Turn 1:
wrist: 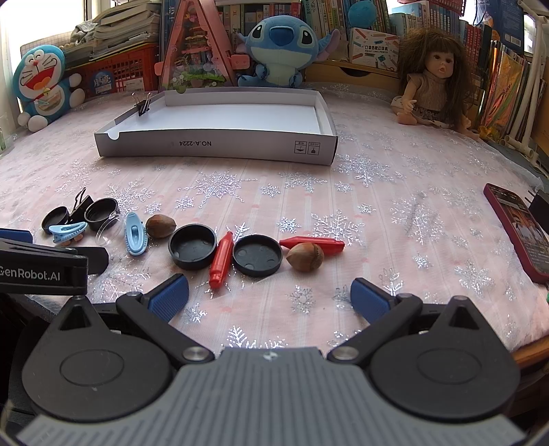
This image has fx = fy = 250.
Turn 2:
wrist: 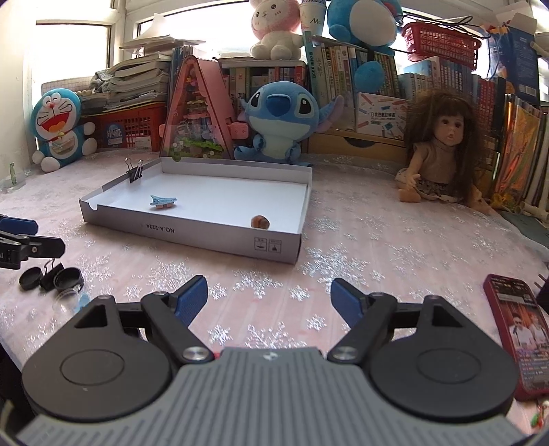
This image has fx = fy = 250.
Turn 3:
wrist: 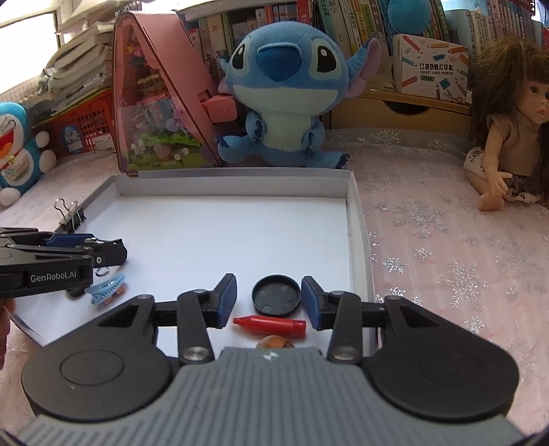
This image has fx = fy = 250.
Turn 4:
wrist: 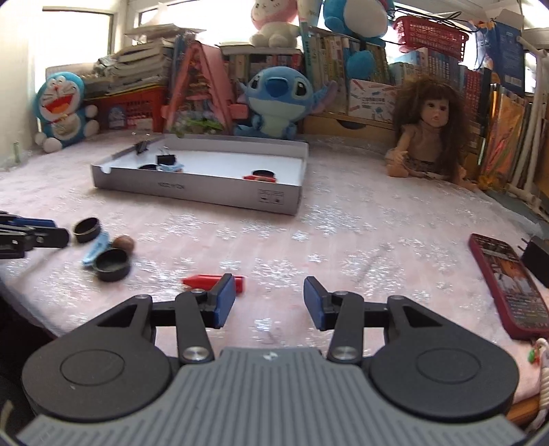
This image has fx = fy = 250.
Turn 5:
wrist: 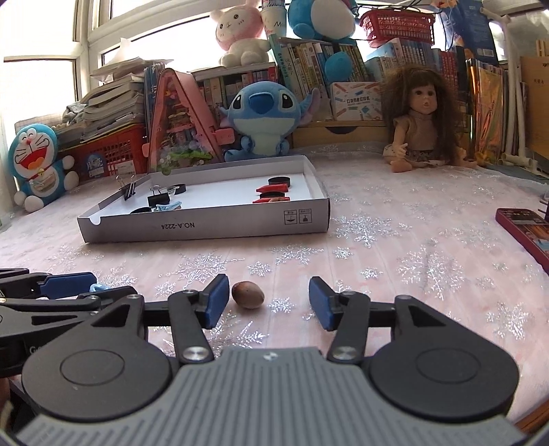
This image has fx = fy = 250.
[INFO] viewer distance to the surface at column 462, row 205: 0.272 m.
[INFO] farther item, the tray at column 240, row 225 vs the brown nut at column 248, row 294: The tray.
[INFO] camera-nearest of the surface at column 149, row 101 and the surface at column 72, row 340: The surface at column 72, row 340.
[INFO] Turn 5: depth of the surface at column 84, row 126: 0.536 m.
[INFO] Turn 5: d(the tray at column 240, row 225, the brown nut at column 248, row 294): 0.101 m.
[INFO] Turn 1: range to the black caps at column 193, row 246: 0.175 m.
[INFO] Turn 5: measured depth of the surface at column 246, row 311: 0.162 m.
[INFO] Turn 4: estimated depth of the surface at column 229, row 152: 0.491 m.
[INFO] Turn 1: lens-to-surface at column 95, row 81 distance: 0.545 m.
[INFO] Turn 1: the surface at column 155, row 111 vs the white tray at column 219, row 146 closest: The white tray at column 219, row 146.
